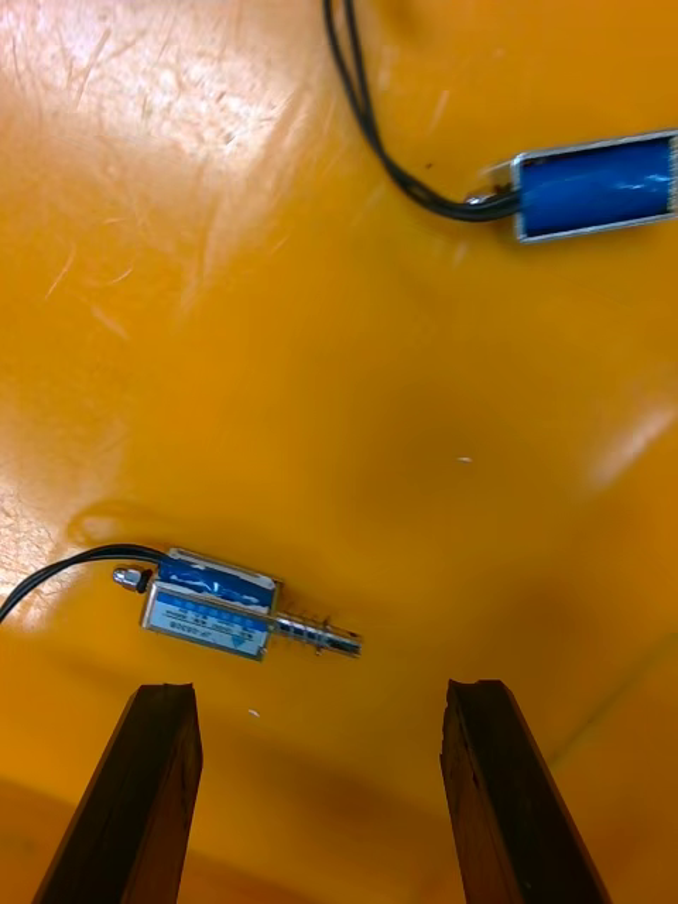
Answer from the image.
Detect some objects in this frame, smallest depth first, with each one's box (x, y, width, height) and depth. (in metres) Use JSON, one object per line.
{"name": "blue solenoid", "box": [497, 130, 181, 113], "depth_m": 0.100}
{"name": "blue solenoid", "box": [113, 549, 249, 112], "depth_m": 0.123}

